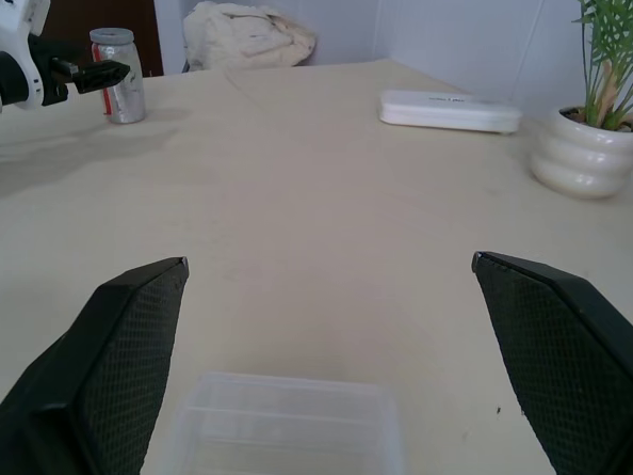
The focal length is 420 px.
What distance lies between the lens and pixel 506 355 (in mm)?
91

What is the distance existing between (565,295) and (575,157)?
44.4 cm

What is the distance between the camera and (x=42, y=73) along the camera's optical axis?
0.39 meters

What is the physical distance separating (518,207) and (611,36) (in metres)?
0.18

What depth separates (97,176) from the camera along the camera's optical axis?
41.9 centimetres

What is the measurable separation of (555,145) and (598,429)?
18.29 inches

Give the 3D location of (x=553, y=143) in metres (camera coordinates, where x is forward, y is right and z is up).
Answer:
(0.459, 0.256, 0.102)

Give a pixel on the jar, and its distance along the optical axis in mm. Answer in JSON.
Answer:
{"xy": [128, 100], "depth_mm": 513}

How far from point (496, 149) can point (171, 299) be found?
550 millimetres

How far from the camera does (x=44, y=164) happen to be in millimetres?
428

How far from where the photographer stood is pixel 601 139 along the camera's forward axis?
1.394 feet

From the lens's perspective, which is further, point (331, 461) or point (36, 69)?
point (36, 69)

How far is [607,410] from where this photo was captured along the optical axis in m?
0.06

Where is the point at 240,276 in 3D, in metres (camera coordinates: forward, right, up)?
(0.318, -0.058, -0.030)

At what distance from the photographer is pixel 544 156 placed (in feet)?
1.56

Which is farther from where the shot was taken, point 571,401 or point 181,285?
point 181,285

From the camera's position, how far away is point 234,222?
37.5cm

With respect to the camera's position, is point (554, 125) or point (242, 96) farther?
point (242, 96)
